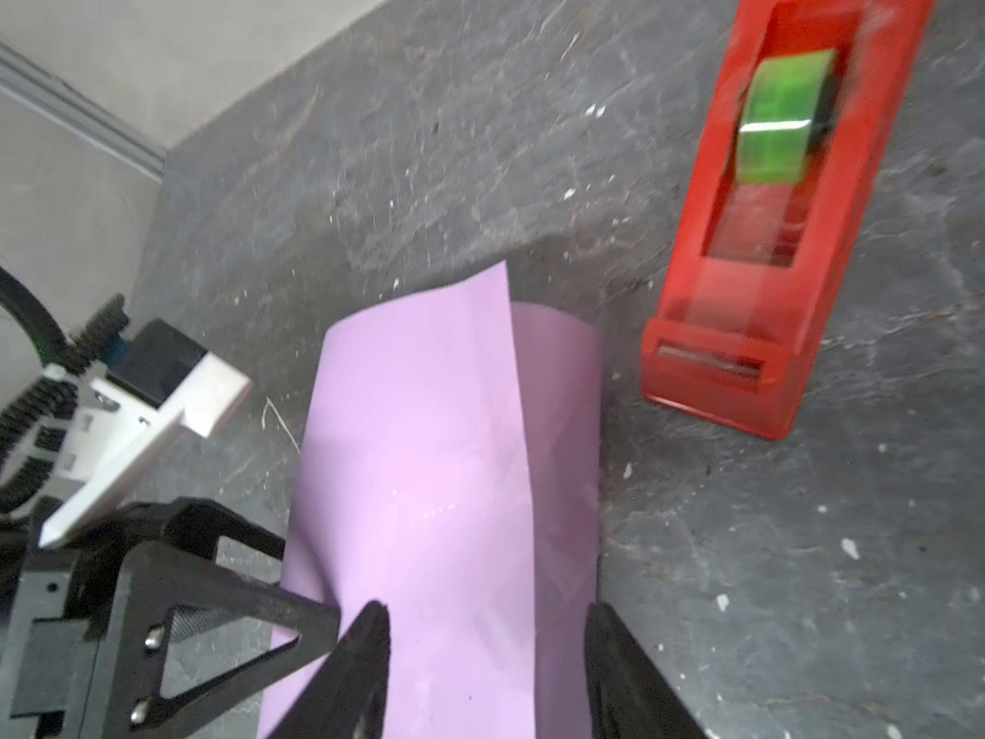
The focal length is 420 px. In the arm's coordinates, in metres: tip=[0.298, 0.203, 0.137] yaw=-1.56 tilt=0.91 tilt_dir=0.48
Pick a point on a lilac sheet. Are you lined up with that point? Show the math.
Lilac sheet: at (445, 508)
Where the gripper would land if lowered vertically: (592, 580)
Offset right in the picture ≈ -0.044 m
Offset up in the picture ≈ 0.024 m
Picture right, in the arm's axes = (cos(yaw), sin(yaw)) = (cos(-1.56), sin(-1.56)) = (0.011, -1.000)
Picture up, in the arm's axes = (-sin(yaw), cos(yaw)) = (1.000, 0.011)
Move = offset right * picture right + offset up * picture up = -0.044 * (0.011, -1.000) + 0.024 * (1.000, 0.011) = (0.024, 0.044) m
Goal = tip + move = (0.298, 0.203) + (0.024, 0.044) = (0.322, 0.247) m
Length of the move = sqrt(0.024^2 + 0.044^2) = 0.050 m
Lined up (within 0.02 m)? 0.050 >= 0.02, so no
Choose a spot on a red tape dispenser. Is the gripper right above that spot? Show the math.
Red tape dispenser: at (819, 59)
Where the gripper would land if lowered vertically: (592, 580)
Offset right in the picture ≈ 0.096 m
Offset up in the picture ≈ 0.150 m
Picture right, in the arm's axes = (cos(yaw), sin(yaw)) = (cos(-1.56), sin(-1.56)) = (0.011, -1.000)
Picture up, in the arm's axes = (-sin(yaw), cos(yaw)) = (1.000, 0.011)
Move = offset right * picture right + offset up * picture up = 0.096 * (0.011, -1.000) + 0.150 * (1.000, 0.011) = (0.151, -0.094) m
Goal = tip + move = (0.298, 0.203) + (0.151, -0.094) = (0.449, 0.109) m
Length of the move = sqrt(0.151^2 + (-0.094)^2) = 0.178 m
Lined up (within 0.02 m)? 0.178 >= 0.02, so no
